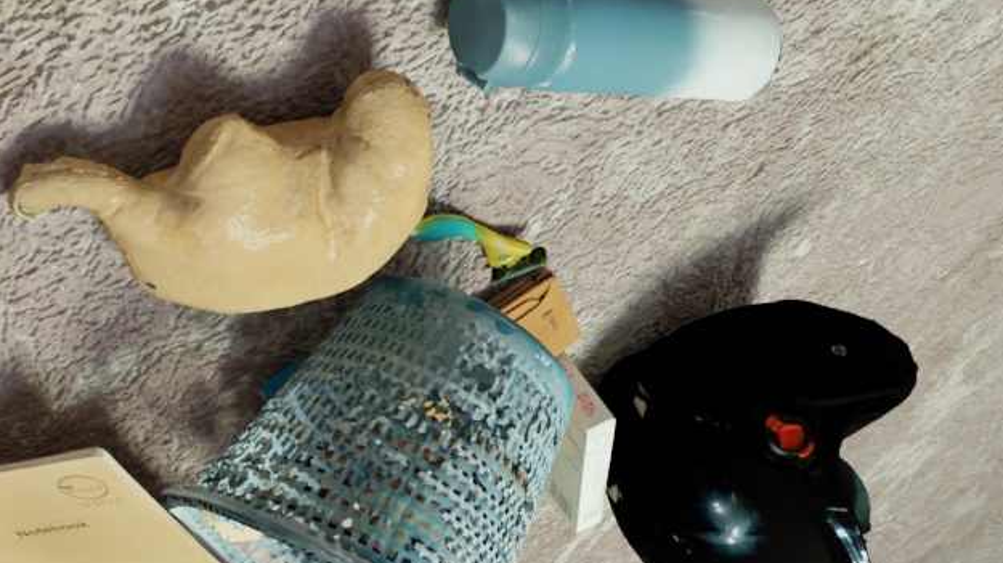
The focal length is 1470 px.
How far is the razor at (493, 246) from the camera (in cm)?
92.5
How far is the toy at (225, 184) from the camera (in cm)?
76.2
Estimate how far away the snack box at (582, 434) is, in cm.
114.3
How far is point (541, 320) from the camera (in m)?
1.027
